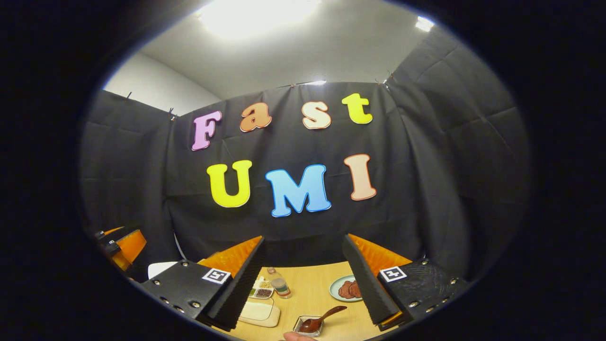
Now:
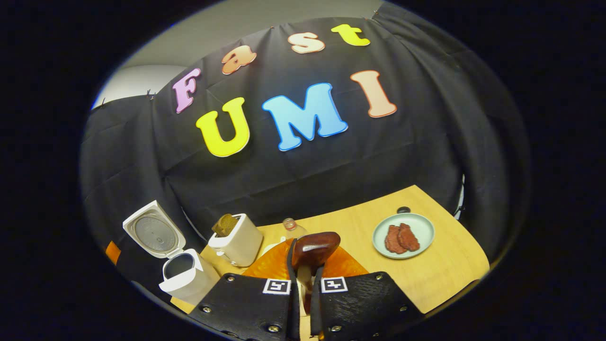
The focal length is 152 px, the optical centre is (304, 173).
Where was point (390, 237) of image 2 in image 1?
[343, 288]
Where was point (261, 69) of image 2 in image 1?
[272, 136]
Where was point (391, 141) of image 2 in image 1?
[365, 218]
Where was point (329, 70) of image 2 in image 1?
[328, 150]
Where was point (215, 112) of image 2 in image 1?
[225, 166]
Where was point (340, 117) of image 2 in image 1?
[326, 198]
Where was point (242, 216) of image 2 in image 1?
hidden
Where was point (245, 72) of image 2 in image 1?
[258, 135]
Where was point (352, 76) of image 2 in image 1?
[345, 160]
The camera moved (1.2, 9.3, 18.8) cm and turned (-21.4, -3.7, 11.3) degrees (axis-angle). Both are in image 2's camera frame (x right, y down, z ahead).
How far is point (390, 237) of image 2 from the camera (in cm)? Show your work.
Same point in image 1: (343, 288)
Lens distortion: too large to triangulate
Depth by eye ≈ 37.7 cm
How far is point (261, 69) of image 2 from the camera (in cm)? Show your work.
Same point in image 1: (272, 136)
Lens distortion: too large to triangulate
Depth by eye ≈ 59.7 cm
